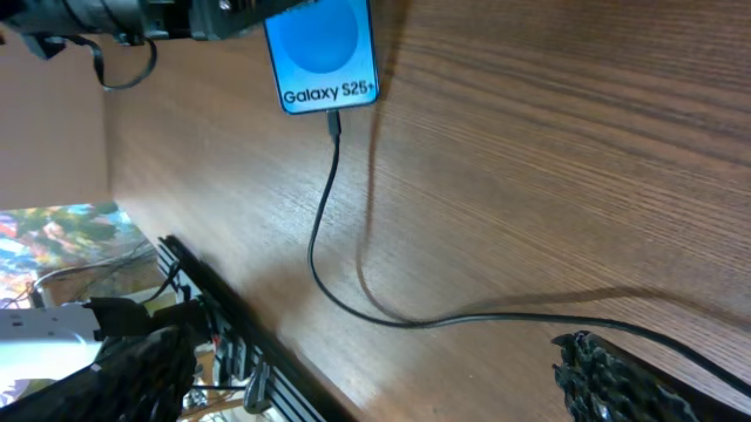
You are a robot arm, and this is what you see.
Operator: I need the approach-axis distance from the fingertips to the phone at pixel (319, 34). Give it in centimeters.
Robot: 22.2 cm
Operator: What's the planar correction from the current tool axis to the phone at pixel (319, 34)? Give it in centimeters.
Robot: left: 3.8 cm, then up: 7.3 cm
